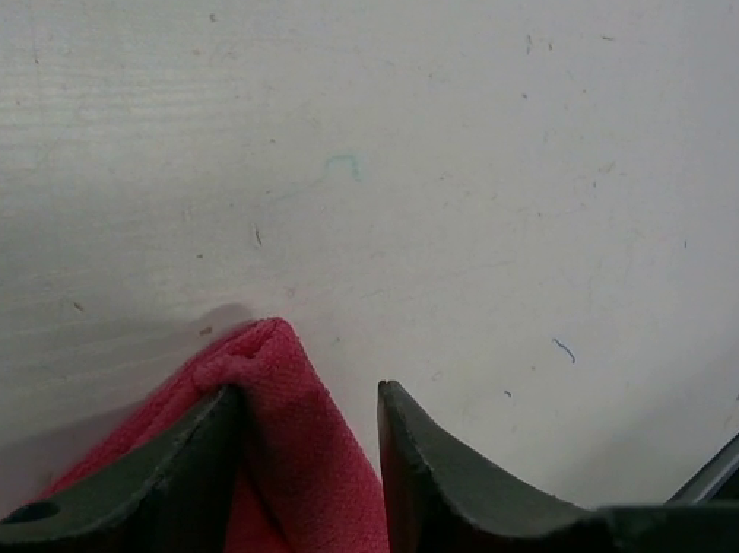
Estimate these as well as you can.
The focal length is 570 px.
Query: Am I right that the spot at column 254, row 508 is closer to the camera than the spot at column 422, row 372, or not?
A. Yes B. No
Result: A. Yes
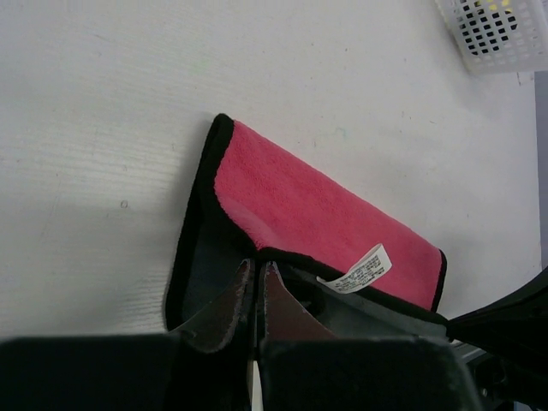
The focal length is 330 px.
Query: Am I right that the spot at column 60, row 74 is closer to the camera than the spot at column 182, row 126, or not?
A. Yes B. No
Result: A. Yes
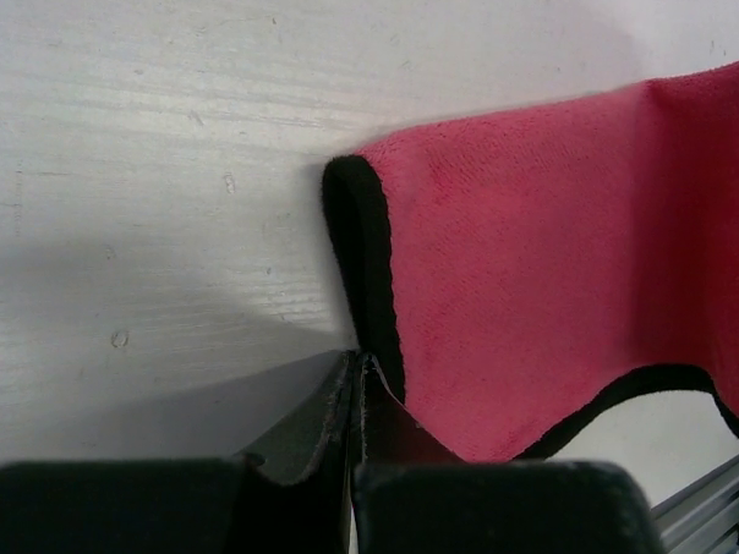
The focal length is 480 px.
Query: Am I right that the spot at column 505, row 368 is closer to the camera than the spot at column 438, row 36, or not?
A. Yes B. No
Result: B. No
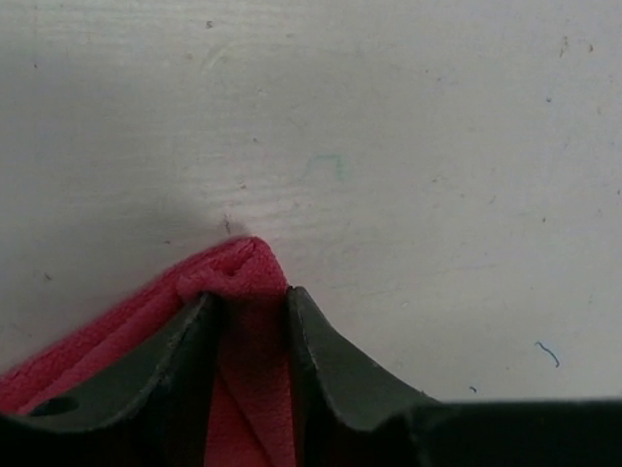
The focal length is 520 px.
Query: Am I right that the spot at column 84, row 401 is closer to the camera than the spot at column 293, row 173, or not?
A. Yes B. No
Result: A. Yes
